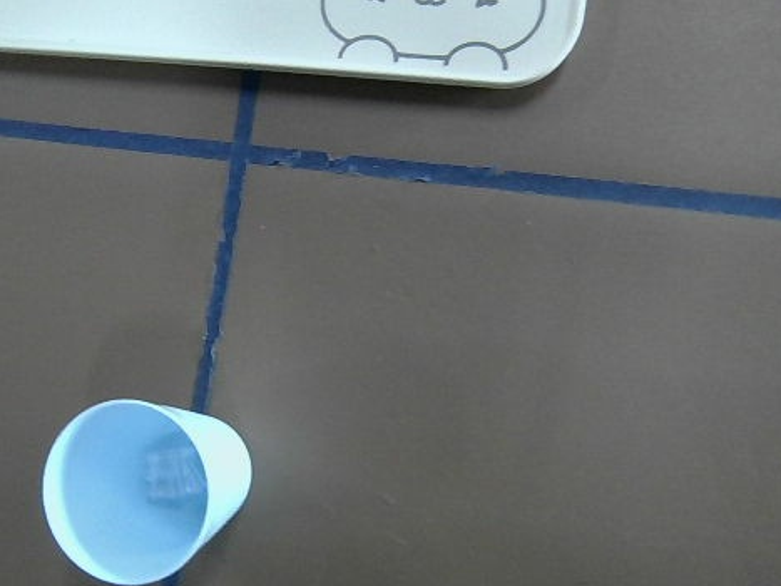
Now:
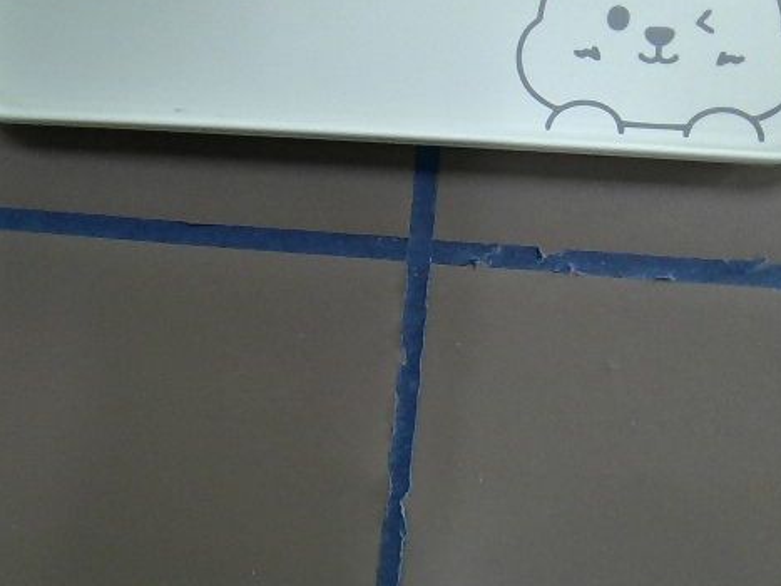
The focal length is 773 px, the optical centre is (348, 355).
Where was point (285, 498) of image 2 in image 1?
[130, 338]
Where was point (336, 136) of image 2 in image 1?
[179, 61]
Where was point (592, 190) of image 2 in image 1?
[372, 107]
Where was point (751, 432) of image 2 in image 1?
[476, 304]
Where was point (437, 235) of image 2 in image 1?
[253, 141]
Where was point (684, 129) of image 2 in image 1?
[445, 59]
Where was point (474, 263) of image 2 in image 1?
[278, 164]
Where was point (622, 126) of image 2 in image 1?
[397, 56]
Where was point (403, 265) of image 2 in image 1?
[227, 164]
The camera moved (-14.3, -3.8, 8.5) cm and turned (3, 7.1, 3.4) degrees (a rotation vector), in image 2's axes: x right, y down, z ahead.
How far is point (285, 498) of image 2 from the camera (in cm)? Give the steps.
Same point in image 1: (130, 338)
Lens distortion: small
Corrected for the turn = (130, 338) rotated by (-3, -7.1, -3.4) degrees = (23, 395)
Shift in x = 23 - 285 = -262 px
Pixels from centre = 23 - 348 = -325 px
Depth = (focal length × move right - pixels from centre × move ahead) / shift = (773 × (-14.3) - (-325) × 8.5) / (-262) = (-11053.9 - (-2762.5)) / (-262) = -8291.4 / (-262) = 31.6 cm
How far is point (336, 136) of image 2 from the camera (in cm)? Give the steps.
Same point in image 1: (179, 61)
Lens distortion: small
Corrected for the turn = (179, 61) rotated by (-3, -7.1, -3.4) degrees = (63, 110)
Shift in x = 63 - 336 = -273 px
Pixels from centre = 63 - 348 = -285 px
Depth = (focal length × move right - pixels from centre × move ahead) / shift = (773 × (-14.3) - (-285) × 8.5) / (-273) = (-11053.9 - (-2422.5)) / (-273) = -8631.4 / (-273) = 31.6 cm
